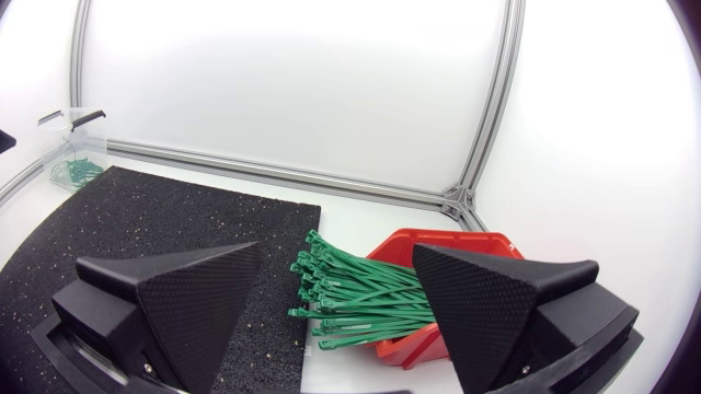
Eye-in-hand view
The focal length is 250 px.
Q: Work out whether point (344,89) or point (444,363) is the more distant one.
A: point (344,89)
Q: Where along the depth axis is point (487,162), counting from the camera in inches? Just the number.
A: 21.2
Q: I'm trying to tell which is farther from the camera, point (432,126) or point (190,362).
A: point (432,126)
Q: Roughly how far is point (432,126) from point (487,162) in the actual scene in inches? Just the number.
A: 6.7
